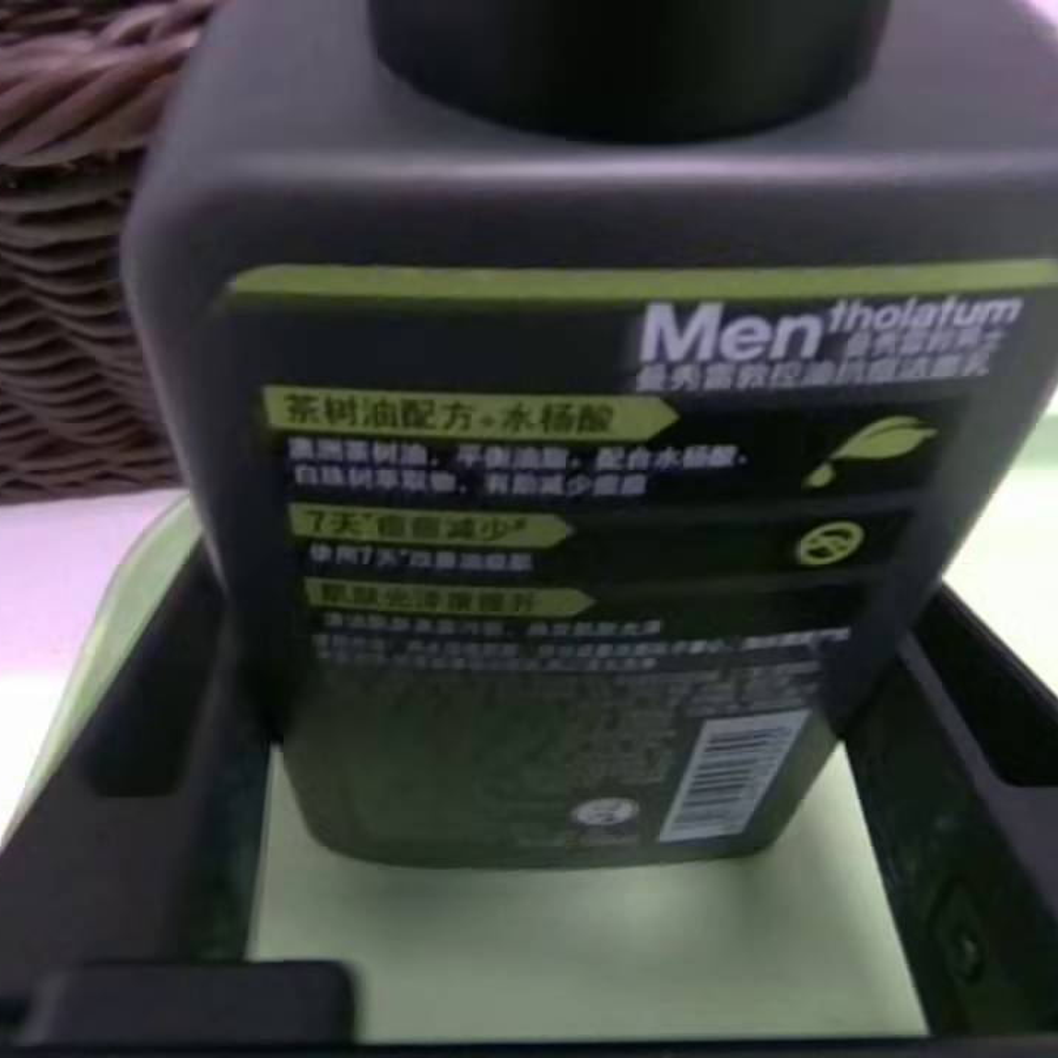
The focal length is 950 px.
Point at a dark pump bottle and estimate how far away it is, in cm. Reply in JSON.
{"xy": [625, 276], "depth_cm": 5.9}
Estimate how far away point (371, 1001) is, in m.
0.127
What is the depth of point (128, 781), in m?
0.088
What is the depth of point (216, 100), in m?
0.061
